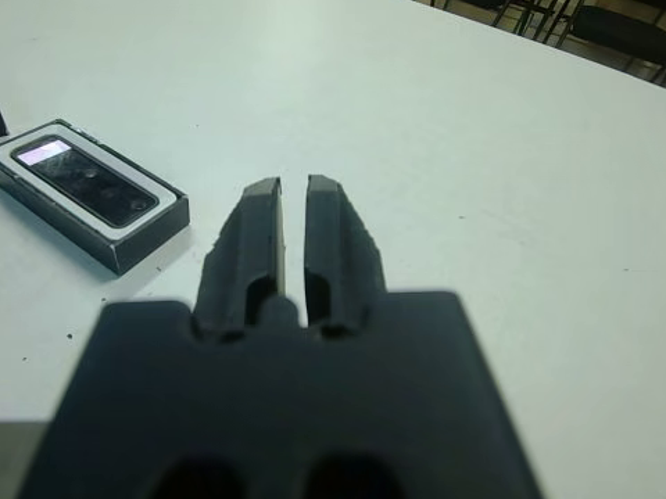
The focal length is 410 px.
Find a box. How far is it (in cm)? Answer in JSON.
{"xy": [115, 246], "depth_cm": 19.1}
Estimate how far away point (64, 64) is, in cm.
34.6
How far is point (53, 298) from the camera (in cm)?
19.1
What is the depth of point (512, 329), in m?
0.213
